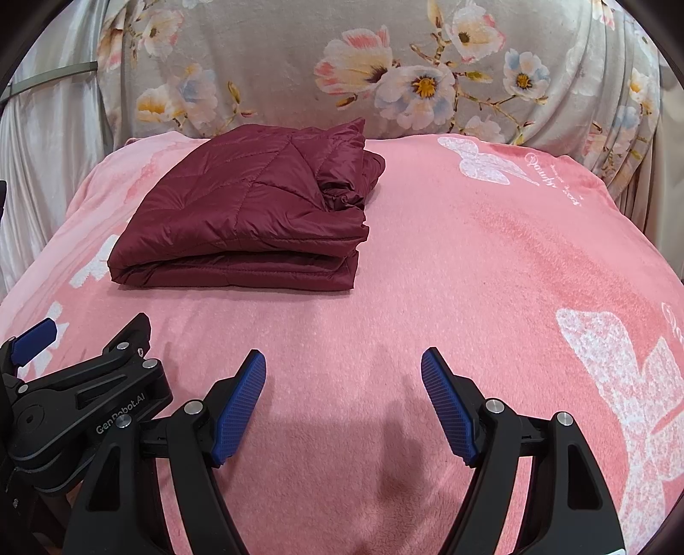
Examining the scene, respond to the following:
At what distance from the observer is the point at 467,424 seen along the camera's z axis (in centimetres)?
6.7

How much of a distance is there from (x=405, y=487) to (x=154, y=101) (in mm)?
919

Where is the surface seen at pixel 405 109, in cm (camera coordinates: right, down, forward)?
(15.3, -44.2, 54.1)

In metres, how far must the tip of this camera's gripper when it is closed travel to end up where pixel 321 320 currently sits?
0.051

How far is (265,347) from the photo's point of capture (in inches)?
6.29

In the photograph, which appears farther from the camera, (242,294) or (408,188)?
(408,188)

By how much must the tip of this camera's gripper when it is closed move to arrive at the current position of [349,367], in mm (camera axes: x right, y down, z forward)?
(2, 11, 20)

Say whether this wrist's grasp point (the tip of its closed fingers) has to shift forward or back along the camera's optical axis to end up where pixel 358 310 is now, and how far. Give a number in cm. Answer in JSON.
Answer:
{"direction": "forward", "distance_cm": 5.3}

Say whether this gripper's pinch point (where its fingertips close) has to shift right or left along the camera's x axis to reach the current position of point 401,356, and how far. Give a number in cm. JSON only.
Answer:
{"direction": "right", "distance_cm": 3.4}

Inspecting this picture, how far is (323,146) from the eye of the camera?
22.8 cm

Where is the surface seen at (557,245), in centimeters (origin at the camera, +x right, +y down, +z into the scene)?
(27.4, -5.2, 25.6)

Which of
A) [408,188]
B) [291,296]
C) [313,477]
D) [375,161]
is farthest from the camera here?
[408,188]

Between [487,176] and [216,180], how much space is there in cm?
46.1

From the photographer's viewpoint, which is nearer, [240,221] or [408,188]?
[240,221]

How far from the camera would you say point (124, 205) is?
1.290 feet

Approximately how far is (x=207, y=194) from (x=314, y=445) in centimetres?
20.2

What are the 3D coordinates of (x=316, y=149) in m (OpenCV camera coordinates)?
(-0.026, -0.129, 0.226)

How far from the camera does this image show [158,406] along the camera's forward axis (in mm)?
79

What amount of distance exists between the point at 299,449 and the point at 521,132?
855 mm

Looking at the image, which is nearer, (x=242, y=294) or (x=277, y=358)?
(x=277, y=358)

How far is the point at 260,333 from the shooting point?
0.168m

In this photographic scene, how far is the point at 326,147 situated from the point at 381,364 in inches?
7.74

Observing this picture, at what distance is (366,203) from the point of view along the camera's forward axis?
31.8cm

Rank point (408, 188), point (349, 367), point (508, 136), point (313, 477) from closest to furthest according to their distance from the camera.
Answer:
point (313, 477), point (349, 367), point (408, 188), point (508, 136)

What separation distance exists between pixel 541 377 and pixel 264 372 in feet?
0.561

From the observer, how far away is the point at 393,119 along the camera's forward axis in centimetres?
57.0

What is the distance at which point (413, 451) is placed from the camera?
0.110 metres
